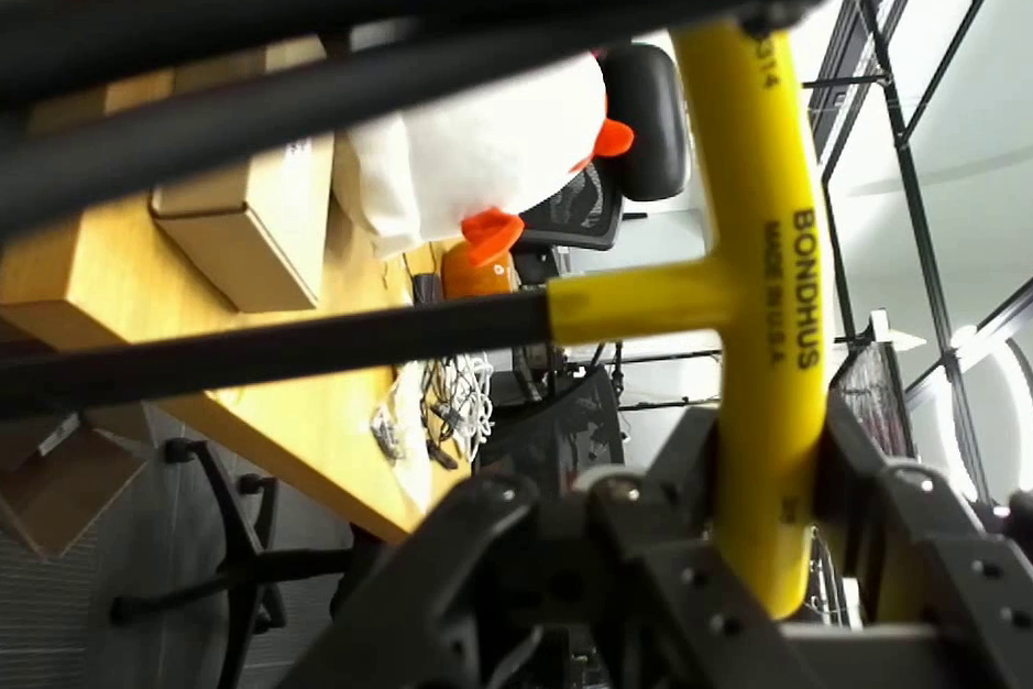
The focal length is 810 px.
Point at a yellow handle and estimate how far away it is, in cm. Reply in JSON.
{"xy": [747, 293], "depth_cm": 12.0}
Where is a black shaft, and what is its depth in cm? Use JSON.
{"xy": [459, 329], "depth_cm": 12.6}
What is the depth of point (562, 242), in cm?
197.2
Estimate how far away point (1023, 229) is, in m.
4.459
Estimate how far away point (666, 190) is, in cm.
200.8
